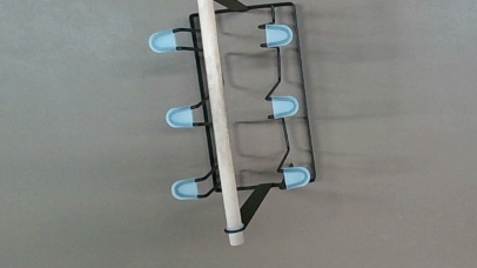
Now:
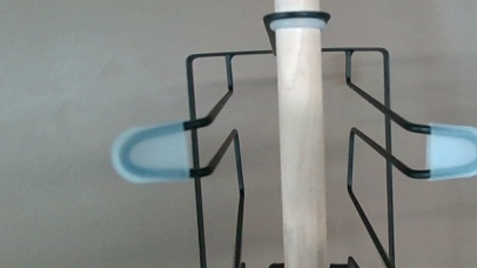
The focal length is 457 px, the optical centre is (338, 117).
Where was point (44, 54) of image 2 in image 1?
out of view
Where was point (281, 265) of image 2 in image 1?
on the gripper
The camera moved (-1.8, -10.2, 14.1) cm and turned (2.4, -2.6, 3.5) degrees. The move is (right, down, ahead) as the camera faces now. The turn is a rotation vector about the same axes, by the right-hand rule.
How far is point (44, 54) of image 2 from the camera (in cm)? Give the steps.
Same point in image 1: out of view, so can't triangulate
Depth by eye ≈ 44.0 cm
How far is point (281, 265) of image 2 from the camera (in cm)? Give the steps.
Same point in image 1: it moves with the camera, so can't triangulate
Depth by eye ≈ 16.3 cm
